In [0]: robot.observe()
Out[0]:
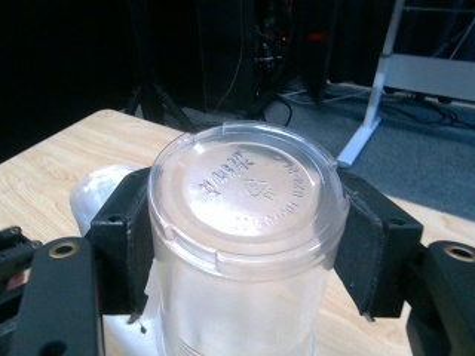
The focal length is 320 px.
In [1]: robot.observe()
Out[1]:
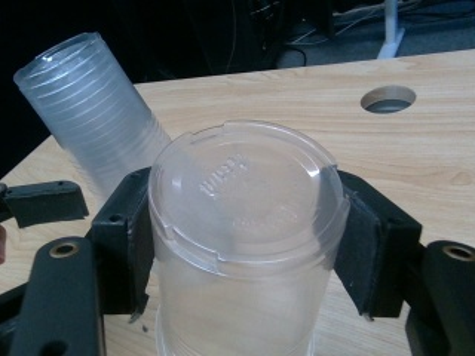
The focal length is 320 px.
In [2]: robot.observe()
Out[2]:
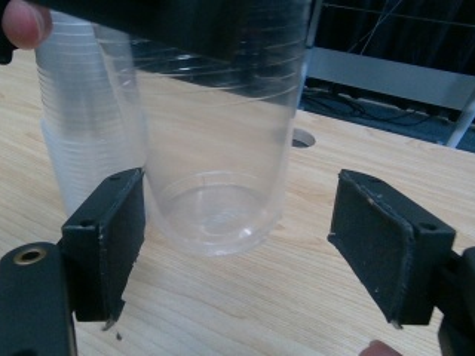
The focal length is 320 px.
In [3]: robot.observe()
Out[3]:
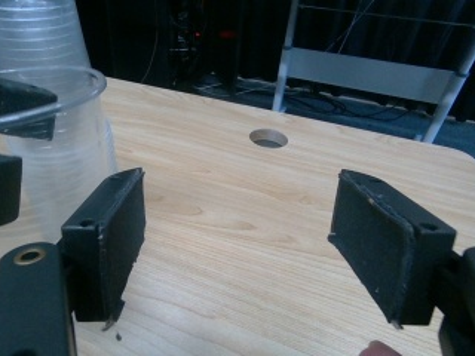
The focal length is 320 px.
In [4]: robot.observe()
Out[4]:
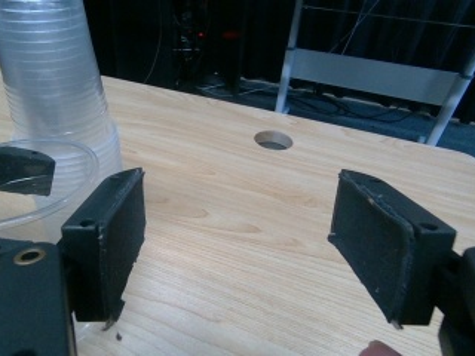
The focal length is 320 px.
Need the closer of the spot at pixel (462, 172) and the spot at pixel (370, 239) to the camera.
spot at pixel (370, 239)
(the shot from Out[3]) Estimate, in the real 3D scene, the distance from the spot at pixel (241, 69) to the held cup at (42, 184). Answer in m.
2.18
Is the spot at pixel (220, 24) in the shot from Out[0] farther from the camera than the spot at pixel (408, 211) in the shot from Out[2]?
yes
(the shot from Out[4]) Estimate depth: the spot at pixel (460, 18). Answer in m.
1.72
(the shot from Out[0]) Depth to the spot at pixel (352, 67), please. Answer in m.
2.07
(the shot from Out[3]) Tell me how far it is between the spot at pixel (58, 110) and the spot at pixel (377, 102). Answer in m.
2.18
